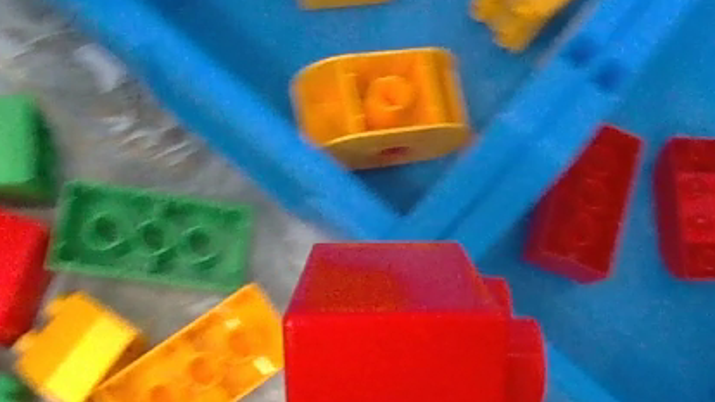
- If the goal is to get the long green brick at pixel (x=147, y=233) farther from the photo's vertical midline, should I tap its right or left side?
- Right.
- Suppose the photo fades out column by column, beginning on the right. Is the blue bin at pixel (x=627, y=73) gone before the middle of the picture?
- Yes.
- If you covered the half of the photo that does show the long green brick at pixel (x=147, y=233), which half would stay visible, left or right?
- Right.
